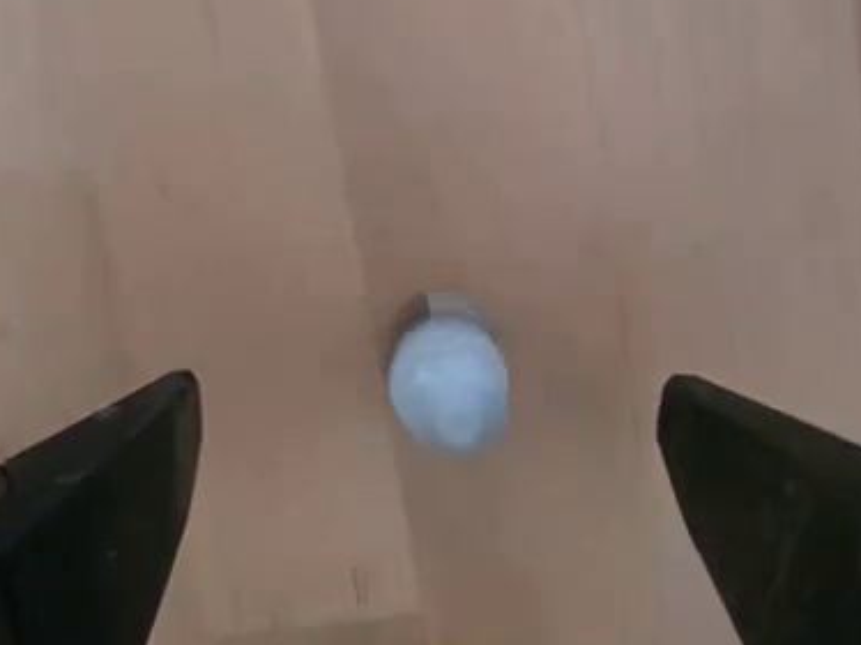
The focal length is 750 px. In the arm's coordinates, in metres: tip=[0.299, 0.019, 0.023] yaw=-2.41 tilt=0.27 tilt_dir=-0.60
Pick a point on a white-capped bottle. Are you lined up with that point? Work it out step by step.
White-capped bottle: pixel (447, 378)
Spot straight below the gripper: (428, 429)
Gap right in the picture: about 0.003 m
Gap up in the picture: about 0.007 m
Picture right, in the arm's axes = (cos(yaw), sin(yaw)) = (cos(-2.41), sin(-2.41)) = (-0.744, -0.668)
Picture up, in the arm's axes = (-sin(yaw), cos(yaw)) = (0.668, -0.744)
Move = gap right * picture right + gap up * picture up = 0.003 * (-0.744, -0.668) + 0.007 * (0.668, -0.744) = (0.002, -0.007) m
Goal = tip + move = (0.299, 0.019) + (0.002, -0.007) = (0.301, 0.012) m
Length of the move = sqrt(0.002^2 + (-0.007)^2) = 0.007 m
Lined up (within 0.02 m)? 0.007 < 0.02, so yes
